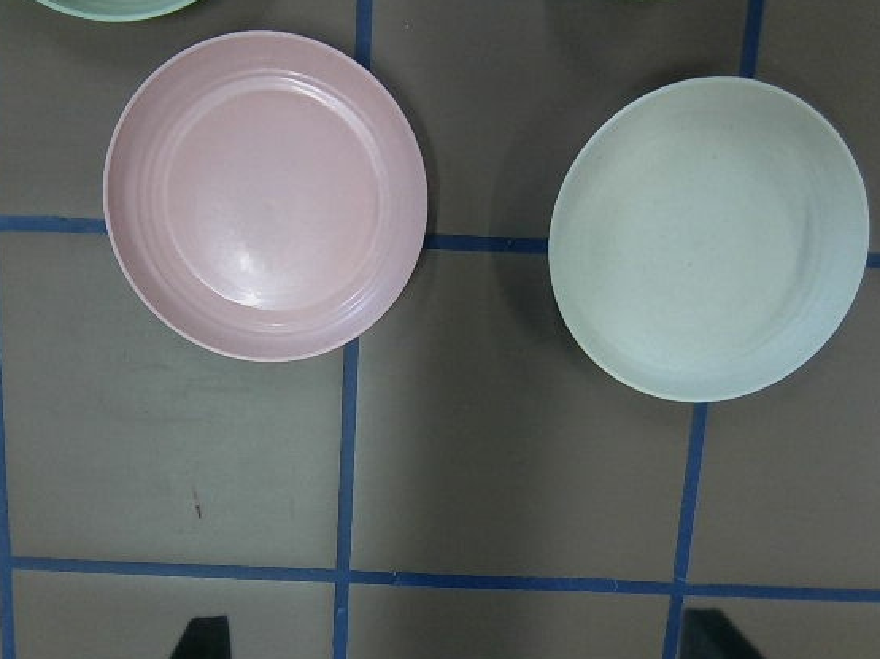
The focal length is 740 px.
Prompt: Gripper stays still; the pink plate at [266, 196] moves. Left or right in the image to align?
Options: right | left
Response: right

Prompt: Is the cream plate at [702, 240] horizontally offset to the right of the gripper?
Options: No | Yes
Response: Yes

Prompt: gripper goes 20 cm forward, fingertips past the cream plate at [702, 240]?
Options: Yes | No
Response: No

